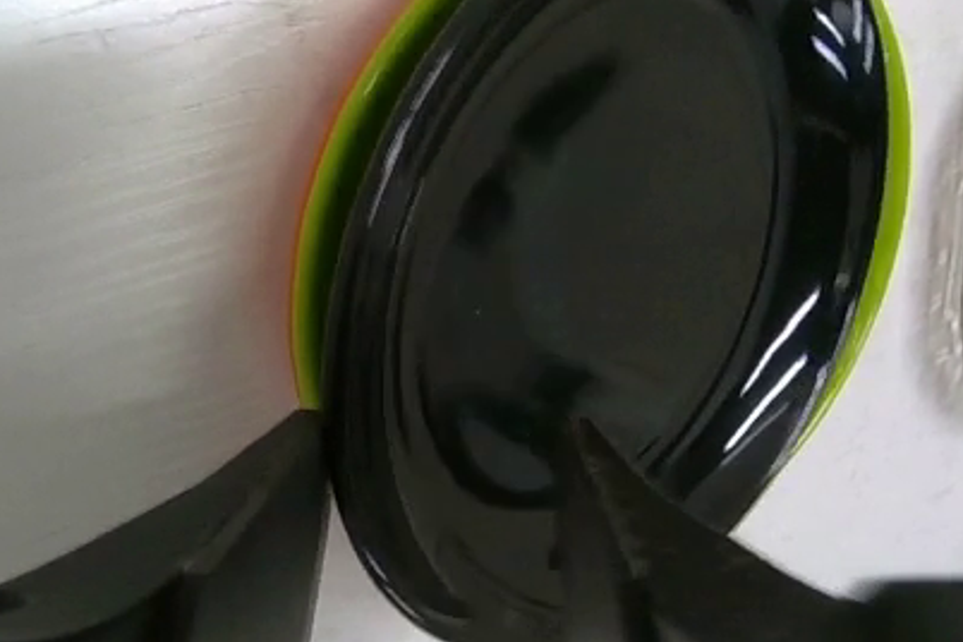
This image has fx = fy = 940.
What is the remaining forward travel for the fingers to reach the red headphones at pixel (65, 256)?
not in view
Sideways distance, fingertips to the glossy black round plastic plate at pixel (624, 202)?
35 mm right
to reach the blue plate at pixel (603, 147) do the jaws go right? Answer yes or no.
can't see any blue plate
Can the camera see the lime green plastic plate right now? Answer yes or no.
yes
